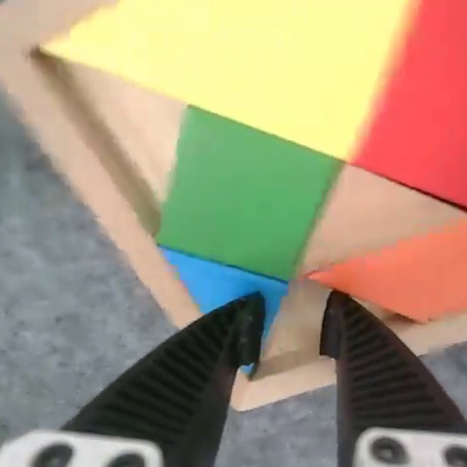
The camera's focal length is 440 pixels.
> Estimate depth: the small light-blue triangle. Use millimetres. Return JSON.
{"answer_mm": 123}
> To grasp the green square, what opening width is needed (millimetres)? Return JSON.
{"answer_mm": 37}
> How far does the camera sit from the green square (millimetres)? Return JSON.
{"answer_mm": 110}
